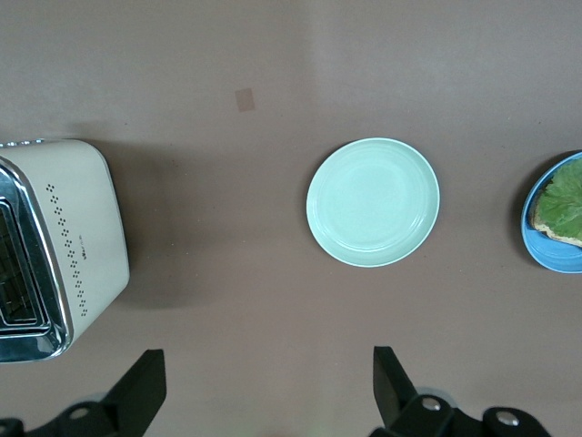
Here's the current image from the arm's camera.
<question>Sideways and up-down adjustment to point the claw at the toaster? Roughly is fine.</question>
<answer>It needs 253 millimetres to the left and 5 millimetres up.</answer>
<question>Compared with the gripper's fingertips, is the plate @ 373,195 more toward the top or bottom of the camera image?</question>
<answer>The plate @ 373,195 is nearer the top of the camera image than the gripper's fingertips.</answer>
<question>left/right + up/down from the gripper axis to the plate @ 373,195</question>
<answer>To center the plate @ 373,195 on the tool axis, the gripper moves 131 millimetres to the right and 71 millimetres up.</answer>
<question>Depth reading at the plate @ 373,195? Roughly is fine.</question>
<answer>Depth: 538 millimetres.</answer>
